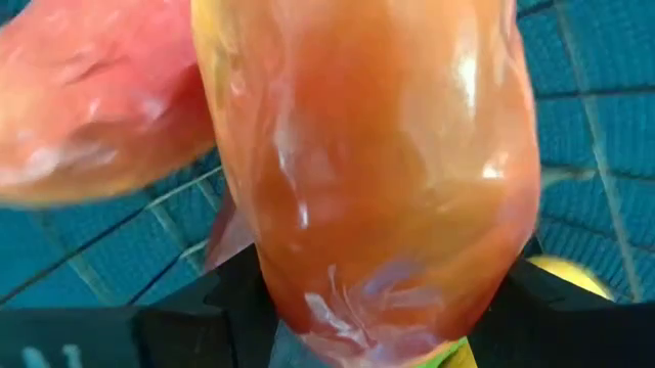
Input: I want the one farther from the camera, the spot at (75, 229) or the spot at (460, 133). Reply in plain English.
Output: I think the spot at (75, 229).
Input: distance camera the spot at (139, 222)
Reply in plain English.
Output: Looks like 0.159 m.
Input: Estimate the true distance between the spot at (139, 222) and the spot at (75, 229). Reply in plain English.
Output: Around 0.034 m.
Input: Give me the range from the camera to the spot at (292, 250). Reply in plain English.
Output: Approximately 0.068 m.
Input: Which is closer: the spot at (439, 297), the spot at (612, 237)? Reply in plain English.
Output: It looks like the spot at (439, 297) is nearer.
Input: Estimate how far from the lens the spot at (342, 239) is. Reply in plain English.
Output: 0.065 m.
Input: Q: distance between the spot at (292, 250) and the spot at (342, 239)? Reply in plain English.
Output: They're about 0.011 m apart.
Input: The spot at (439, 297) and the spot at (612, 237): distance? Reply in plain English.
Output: I'd say 0.145 m.
